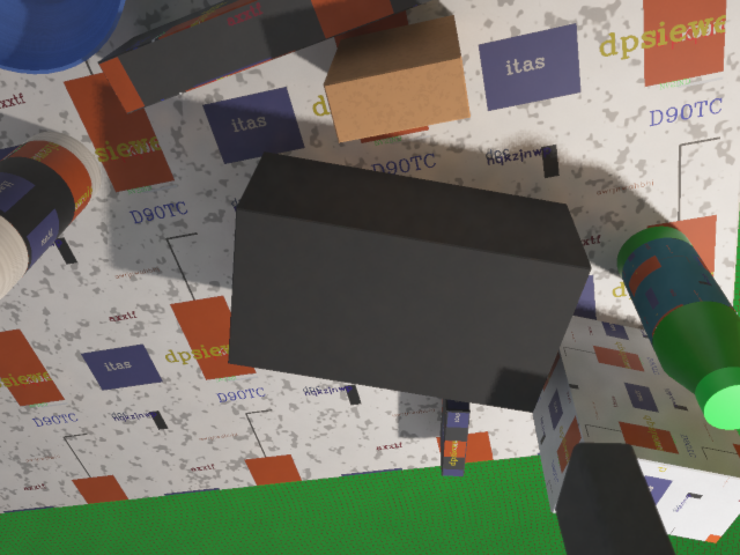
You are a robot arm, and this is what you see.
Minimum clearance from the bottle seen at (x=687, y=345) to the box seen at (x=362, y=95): 160 millimeters
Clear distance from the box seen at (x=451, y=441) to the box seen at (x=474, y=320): 40 millimeters
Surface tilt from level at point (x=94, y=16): 43°
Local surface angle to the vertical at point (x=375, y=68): 1°
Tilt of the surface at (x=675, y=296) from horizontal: 90°
